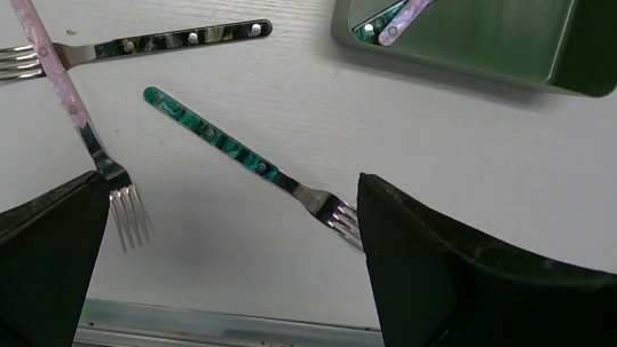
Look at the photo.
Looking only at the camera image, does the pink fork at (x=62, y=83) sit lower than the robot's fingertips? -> No.
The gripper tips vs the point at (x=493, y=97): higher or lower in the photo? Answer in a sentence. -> In the photo, the gripper tips appear lower than the point at (x=493, y=97).
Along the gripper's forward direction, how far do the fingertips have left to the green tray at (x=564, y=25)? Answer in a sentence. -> The forward offset of the green tray at (x=564, y=25) from the gripper's fingertips along the approach axis is 7.7 in.
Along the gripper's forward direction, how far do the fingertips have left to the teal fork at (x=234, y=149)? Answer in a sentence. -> The forward offset of the teal fork at (x=234, y=149) from the gripper's fingertips along the approach axis is 4.8 in.
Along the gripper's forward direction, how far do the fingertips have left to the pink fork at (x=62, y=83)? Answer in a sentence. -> The forward offset of the pink fork at (x=62, y=83) from the gripper's fingertips along the approach axis is 6.1 in.
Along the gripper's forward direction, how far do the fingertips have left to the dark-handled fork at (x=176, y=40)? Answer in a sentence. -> The forward offset of the dark-handled fork at (x=176, y=40) from the gripper's fingertips along the approach axis is 6.9 in.
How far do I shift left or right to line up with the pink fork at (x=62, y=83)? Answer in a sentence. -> The lateral shift required before the jaws line up with the pink fork at (x=62, y=83) is 5.2 in left.
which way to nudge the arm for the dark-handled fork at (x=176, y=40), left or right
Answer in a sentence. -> In this image, the dark-handled fork at (x=176, y=40) sits on the gripper's left.
